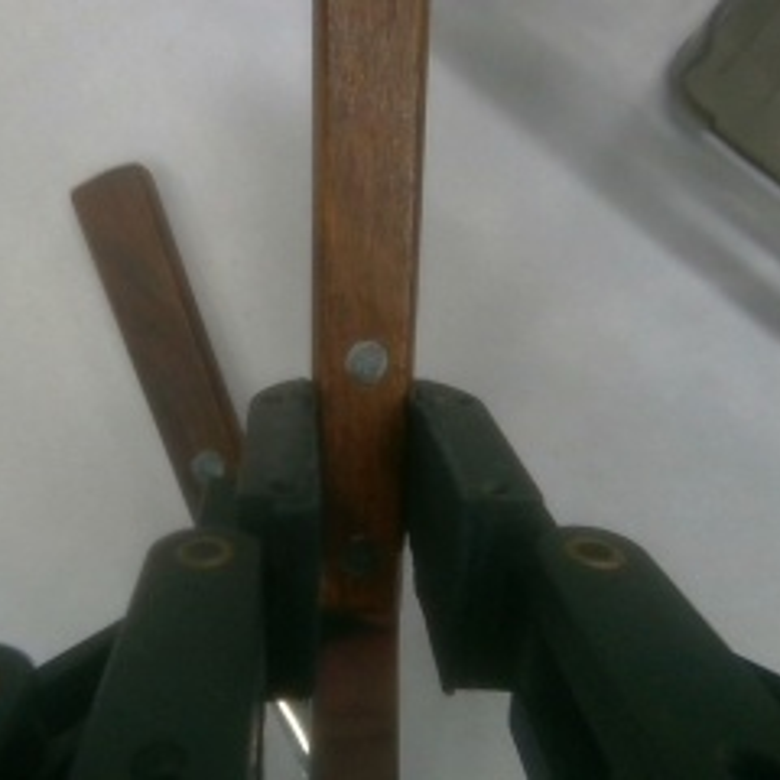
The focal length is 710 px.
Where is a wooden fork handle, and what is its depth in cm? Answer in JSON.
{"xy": [365, 245], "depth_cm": 8.1}
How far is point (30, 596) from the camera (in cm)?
14.0
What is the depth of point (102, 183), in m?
0.135
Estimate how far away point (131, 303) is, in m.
0.133
